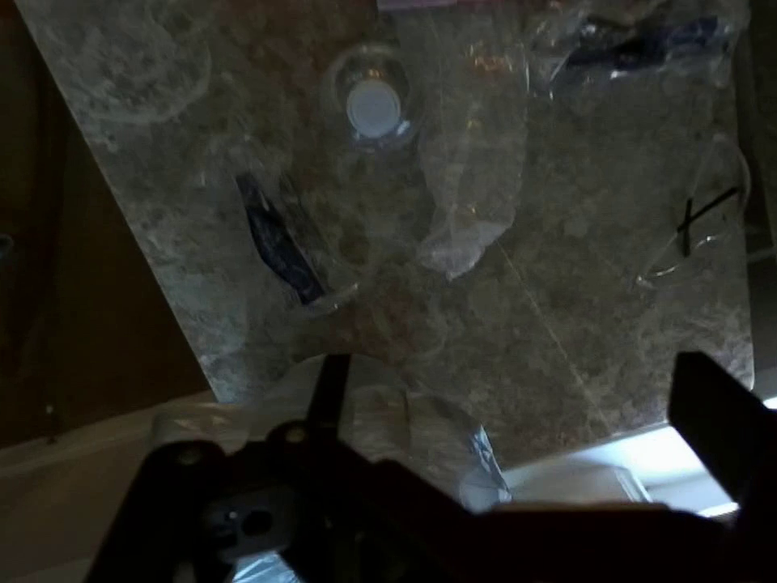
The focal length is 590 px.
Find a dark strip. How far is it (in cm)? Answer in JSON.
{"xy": [279, 236], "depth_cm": 48.1}
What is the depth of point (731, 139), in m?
0.52
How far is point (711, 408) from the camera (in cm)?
14.0
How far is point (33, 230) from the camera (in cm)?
106.1
